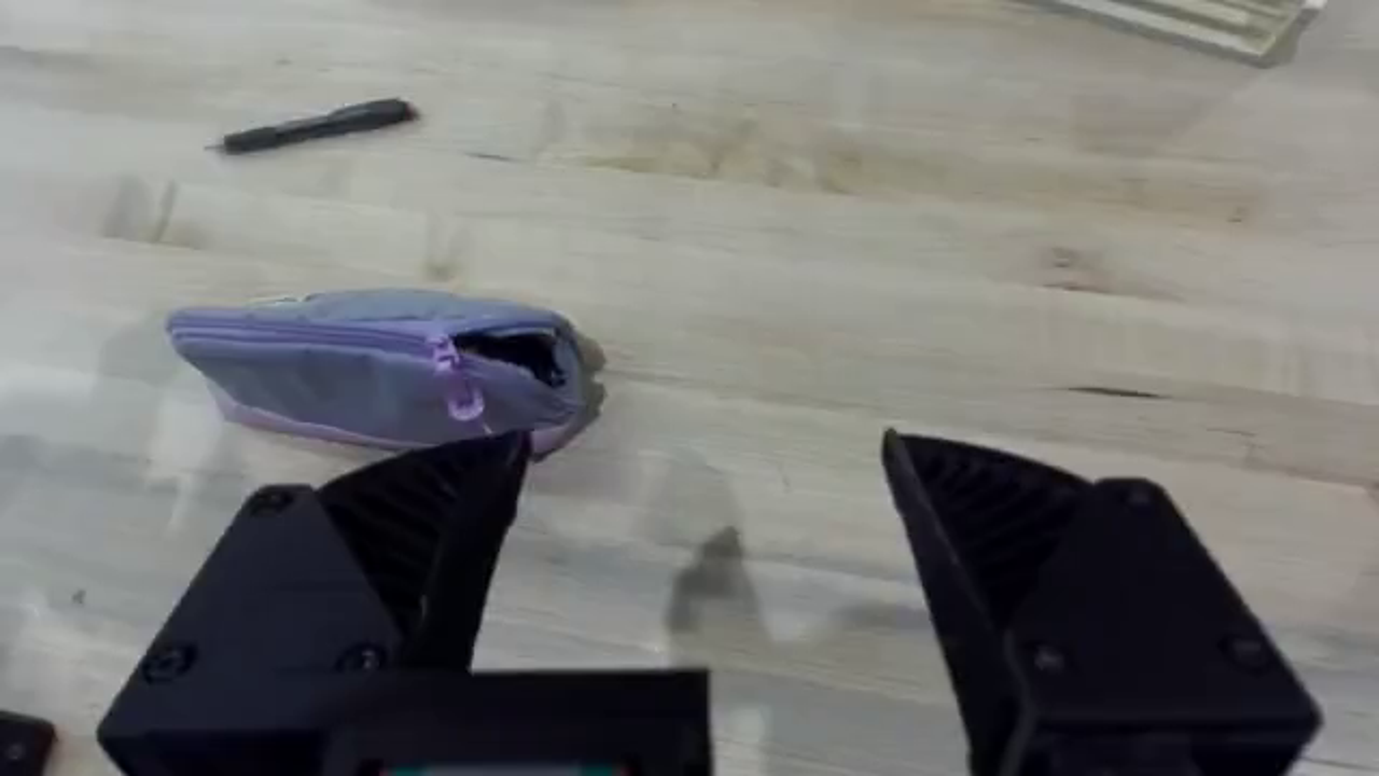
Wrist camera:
**Question:** The length of the bag at (x=399, y=369) is what? Report lengths in cm.
**Answer:** About 21.1cm

**Question:** Which sits in front relative to the camera, the black pen at (x=375, y=115) or the bag at (x=399, y=369)?
**Answer:** The bag

**Question:** What distance is there between the bag at (x=399, y=369) and the black pen at (x=375, y=115)? Report lengths in cm.
**Answer:** About 23.0cm

